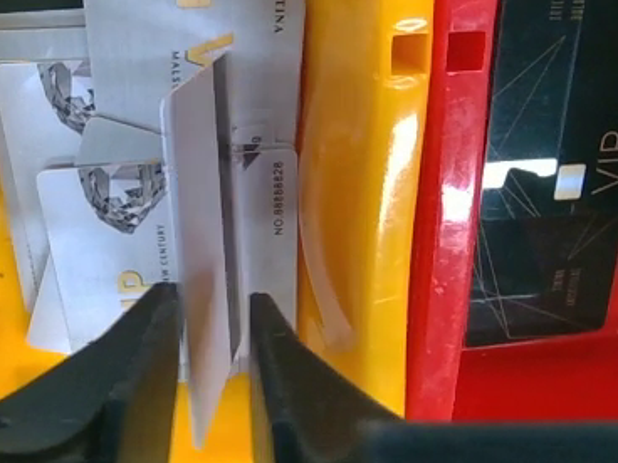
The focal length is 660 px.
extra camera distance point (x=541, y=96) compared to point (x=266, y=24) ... 2.9 cm
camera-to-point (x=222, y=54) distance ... 16.5 cm
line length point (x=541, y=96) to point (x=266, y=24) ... 8.3 cm
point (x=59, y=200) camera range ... 17.8 cm
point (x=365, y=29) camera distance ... 12.3 cm
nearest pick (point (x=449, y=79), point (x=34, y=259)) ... point (x=449, y=79)
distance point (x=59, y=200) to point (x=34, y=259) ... 2.3 cm
